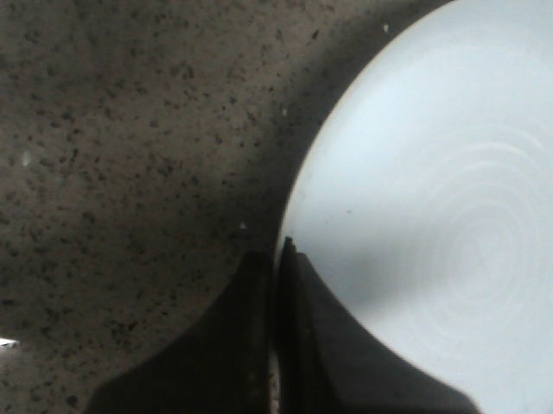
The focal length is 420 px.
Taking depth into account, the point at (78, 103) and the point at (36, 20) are 1.0in apart.
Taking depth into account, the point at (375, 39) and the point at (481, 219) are 3.1in apart.
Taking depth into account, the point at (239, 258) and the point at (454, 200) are 3.3in apart.
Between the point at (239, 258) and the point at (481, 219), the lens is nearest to the point at (239, 258).
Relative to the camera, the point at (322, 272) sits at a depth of 5.6in.
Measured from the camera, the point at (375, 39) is 6.0in away.
